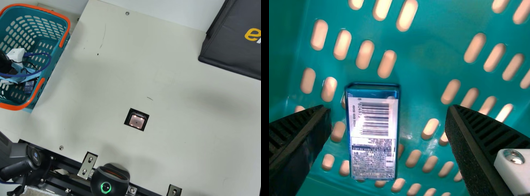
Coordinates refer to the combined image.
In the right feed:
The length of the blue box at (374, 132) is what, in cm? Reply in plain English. From one end to the other, the blue box at (374, 132) is roughly 8.0 centimeters.
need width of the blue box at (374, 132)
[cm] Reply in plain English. To fit around the blue box at (374, 132), the fingers should spread 3.8 centimeters.
